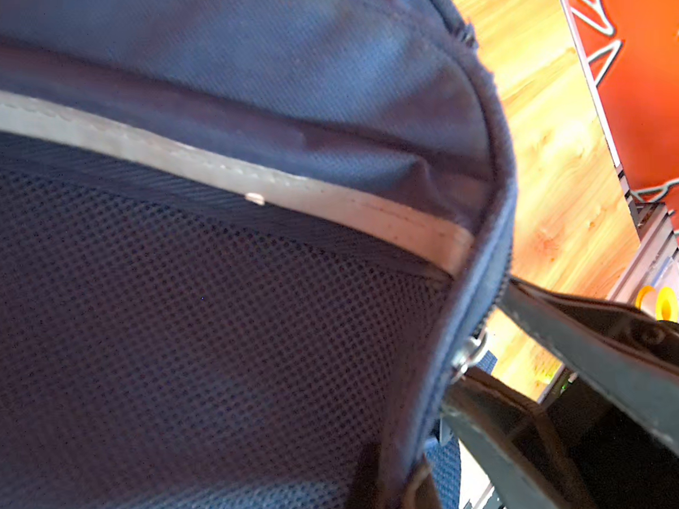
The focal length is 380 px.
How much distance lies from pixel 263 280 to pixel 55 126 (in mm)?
58

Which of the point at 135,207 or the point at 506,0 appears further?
the point at 506,0

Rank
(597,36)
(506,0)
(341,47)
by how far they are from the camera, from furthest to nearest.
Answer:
(597,36), (506,0), (341,47)

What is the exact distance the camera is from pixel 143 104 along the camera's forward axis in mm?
93

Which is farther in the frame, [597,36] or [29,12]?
[597,36]

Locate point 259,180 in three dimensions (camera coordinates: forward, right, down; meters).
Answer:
(0.091, -0.018, -0.016)

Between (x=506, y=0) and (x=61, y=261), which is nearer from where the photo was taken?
(x=61, y=261)

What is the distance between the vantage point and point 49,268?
103 millimetres

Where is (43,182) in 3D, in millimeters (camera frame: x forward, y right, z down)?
(102, -70, -16)

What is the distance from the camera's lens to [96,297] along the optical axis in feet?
0.336

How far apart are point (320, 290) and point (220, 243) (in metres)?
0.027

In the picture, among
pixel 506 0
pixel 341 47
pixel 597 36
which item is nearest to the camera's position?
pixel 341 47

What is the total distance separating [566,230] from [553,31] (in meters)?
0.200

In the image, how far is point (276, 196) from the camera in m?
0.092

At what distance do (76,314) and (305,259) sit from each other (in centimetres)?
5.8

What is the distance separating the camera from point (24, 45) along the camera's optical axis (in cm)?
9.9

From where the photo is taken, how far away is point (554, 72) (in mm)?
377

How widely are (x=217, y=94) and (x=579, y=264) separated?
1.431 feet

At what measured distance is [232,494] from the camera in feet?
0.313

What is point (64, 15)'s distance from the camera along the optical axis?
0.096 m

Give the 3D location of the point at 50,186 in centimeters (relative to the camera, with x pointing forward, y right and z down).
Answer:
(10.2, -6.8, -1.5)

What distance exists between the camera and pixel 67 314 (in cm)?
10.3
